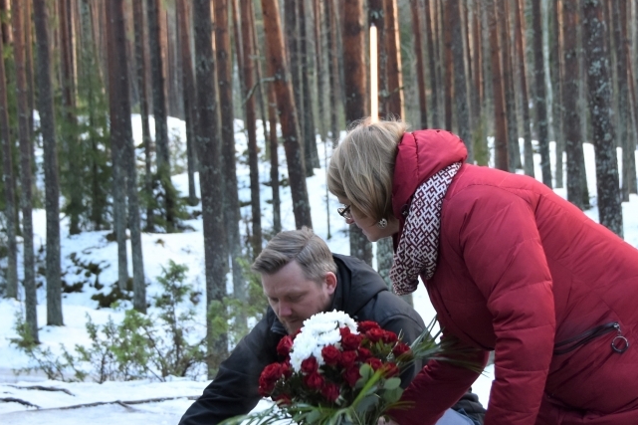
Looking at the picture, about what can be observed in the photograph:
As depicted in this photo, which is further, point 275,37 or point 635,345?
point 275,37

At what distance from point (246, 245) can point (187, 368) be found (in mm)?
9474

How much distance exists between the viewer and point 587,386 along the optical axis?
240cm

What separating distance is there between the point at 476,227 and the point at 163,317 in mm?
8830

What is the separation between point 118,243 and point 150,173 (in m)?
3.81

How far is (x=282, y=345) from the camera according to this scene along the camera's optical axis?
2.98 m

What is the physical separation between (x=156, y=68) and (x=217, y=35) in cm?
186

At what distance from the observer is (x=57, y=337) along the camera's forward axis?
53.8 ft

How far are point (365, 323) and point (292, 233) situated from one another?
49 cm

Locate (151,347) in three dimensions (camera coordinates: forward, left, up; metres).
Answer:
(10.12, 1.58, -1.29)

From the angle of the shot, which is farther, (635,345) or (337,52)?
(337,52)

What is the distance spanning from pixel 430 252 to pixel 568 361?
411mm

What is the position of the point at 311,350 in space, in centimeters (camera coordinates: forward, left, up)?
(274, 2, -36)

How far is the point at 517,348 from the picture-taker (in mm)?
2221

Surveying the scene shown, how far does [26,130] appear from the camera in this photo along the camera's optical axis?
1752 centimetres

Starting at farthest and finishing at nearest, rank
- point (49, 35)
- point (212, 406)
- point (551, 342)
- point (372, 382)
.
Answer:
1. point (49, 35)
2. point (212, 406)
3. point (372, 382)
4. point (551, 342)

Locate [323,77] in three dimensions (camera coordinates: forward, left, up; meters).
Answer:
(29.68, -0.15, 3.79)

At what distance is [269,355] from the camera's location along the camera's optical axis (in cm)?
340

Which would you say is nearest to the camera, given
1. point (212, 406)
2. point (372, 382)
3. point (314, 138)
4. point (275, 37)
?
point (372, 382)

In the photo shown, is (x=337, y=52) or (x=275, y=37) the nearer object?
(x=275, y=37)

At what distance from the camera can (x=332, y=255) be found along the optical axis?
11.3 ft

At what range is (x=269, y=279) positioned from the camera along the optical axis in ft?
10.6

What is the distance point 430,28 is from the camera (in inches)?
890
